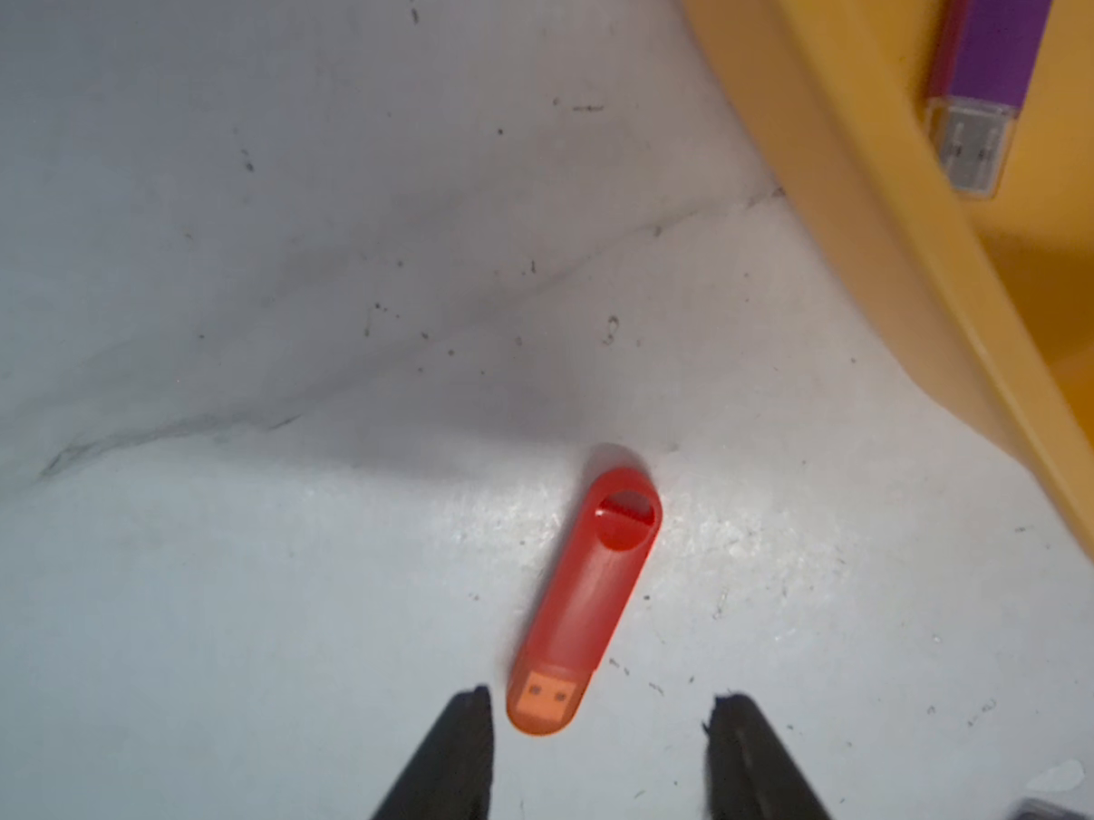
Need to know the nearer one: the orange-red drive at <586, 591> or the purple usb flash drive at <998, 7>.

purple usb flash drive

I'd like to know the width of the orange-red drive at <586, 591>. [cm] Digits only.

1.8

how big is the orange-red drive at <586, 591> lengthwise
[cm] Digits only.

6.7

